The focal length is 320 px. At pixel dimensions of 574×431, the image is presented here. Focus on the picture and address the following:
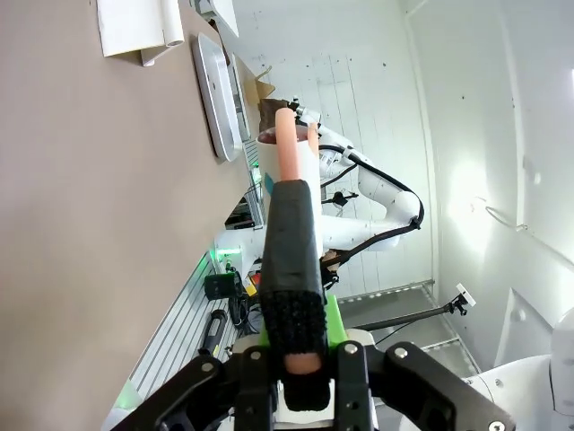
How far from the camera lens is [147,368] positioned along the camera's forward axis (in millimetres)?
551

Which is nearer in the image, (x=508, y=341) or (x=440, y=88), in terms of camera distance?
(x=508, y=341)

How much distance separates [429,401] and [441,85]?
12.451 feet

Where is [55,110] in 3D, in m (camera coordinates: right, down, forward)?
(-0.228, -0.116, 0.235)

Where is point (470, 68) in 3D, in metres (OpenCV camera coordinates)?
(1.636, -1.516, 2.423)

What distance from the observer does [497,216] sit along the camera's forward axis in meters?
2.602

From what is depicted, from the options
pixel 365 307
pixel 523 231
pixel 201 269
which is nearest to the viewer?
pixel 201 269

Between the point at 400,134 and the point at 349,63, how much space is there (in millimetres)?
1141

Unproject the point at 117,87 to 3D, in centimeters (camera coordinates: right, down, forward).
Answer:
(-23.3, -19.1, 35.4)

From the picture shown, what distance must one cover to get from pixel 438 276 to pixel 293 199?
472.6cm

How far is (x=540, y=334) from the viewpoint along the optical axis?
206.2 centimetres

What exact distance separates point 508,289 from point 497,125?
4.906 ft

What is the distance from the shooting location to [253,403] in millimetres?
85

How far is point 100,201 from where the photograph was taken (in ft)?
1.002

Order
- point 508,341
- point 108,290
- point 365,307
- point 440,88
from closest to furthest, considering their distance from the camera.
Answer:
1. point 108,290
2. point 508,341
3. point 440,88
4. point 365,307

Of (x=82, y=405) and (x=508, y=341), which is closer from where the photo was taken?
(x=82, y=405)

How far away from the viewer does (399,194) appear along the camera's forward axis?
3.592 feet

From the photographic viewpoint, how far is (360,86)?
3821mm

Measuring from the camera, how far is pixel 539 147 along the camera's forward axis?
5.930ft

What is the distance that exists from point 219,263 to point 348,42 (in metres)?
3.716

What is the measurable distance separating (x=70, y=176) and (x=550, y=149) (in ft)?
8.239

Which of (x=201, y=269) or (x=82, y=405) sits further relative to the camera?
(x=201, y=269)

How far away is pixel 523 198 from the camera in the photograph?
84.50 inches
